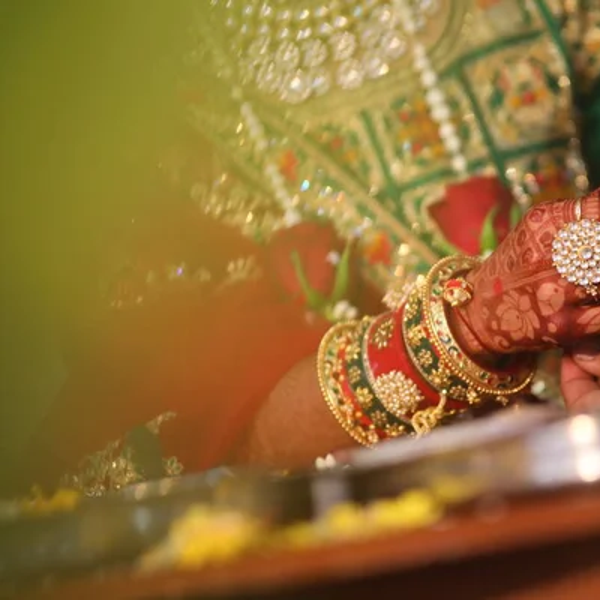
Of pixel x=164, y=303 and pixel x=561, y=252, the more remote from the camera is pixel x=164, y=303.
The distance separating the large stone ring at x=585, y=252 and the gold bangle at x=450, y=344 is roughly 9.4 centimetres.
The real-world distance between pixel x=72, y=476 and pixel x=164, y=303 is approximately 10.3 centimetres.
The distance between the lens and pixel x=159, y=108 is 82.5 centimetres.
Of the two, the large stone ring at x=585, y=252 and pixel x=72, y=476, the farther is pixel x=72, y=476.
